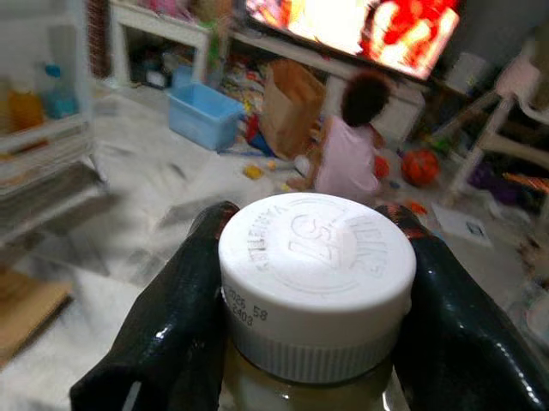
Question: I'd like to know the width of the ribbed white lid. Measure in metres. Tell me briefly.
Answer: Best guess: 0.034 metres.

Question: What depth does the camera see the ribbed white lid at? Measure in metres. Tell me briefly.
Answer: Depth: 0.060 metres.

